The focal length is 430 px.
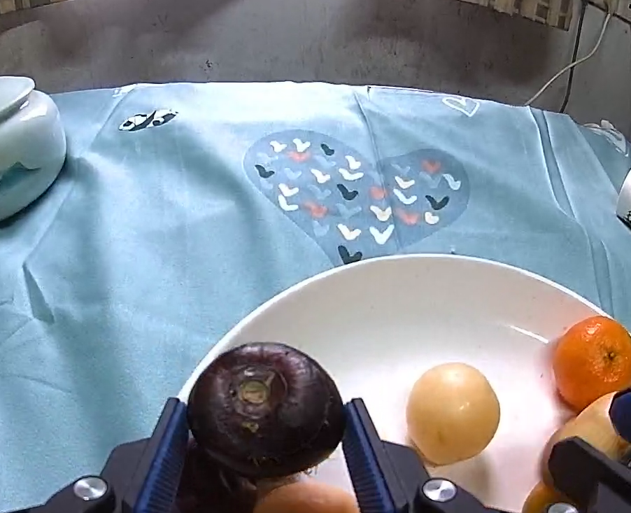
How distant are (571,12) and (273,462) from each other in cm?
99.6

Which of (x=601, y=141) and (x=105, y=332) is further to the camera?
(x=601, y=141)

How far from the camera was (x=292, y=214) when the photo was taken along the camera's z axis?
0.883 ft

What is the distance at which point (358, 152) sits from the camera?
0.333m

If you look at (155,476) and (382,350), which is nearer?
(155,476)

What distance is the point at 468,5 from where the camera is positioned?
781mm

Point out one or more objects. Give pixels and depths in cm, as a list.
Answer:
- large white plate [402,295]: 20.4 cm
- tablecloth [123,245]: 23.1 cm
- dark purple fruit [263,406]: 10.5 cm

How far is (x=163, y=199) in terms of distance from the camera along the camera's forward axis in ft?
0.892

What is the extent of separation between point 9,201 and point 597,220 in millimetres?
468

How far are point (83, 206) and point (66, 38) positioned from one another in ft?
2.476

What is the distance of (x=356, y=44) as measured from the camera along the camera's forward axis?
84.1 cm

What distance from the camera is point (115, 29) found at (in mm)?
749

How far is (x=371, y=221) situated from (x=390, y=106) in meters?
0.182

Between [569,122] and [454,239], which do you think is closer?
[454,239]

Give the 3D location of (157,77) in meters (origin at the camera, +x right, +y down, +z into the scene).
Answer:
(-0.332, -0.400, 0.838)

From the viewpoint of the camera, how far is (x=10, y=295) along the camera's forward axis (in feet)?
0.642

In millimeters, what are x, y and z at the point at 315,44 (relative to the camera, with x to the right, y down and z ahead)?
(10, -450, 835)

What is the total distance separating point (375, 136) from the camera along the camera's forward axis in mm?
348
